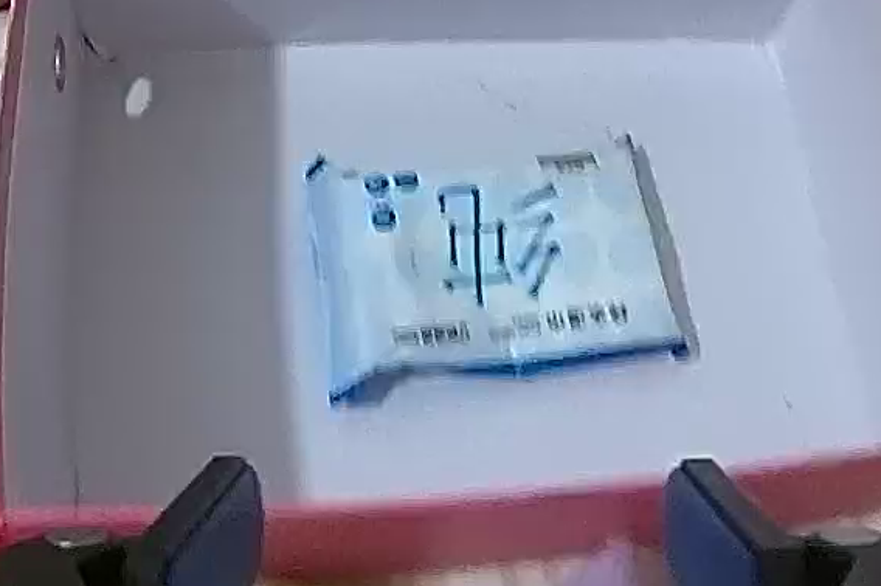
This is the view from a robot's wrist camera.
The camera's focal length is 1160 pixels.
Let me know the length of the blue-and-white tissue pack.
11.7 centimeters
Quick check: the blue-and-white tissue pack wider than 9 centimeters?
nope
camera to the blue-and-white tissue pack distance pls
37.7 centimeters
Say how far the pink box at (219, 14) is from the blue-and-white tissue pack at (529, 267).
14.3 centimeters
